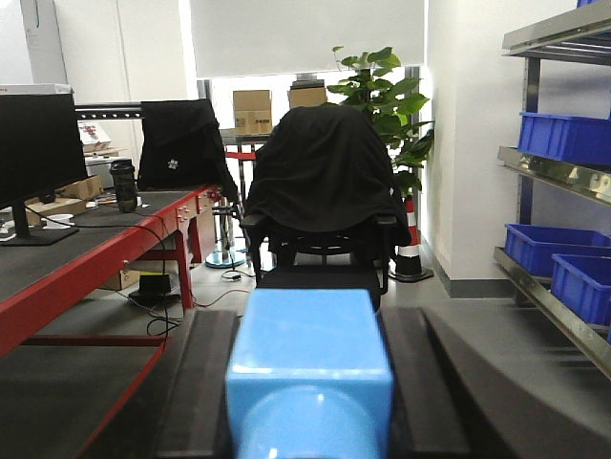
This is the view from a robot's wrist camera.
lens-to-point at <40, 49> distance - 281 cm
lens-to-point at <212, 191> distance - 229 cm
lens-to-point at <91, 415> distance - 175 cm
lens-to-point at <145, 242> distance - 165 cm
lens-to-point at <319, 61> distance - 305 cm
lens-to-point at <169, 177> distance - 224 cm
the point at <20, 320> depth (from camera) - 108 cm
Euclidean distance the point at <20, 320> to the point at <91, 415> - 85 cm
